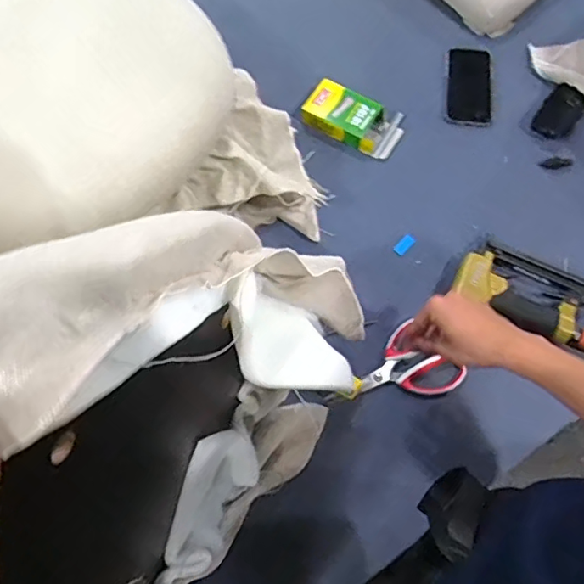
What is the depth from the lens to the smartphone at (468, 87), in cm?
93.4
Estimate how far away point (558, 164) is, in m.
0.873
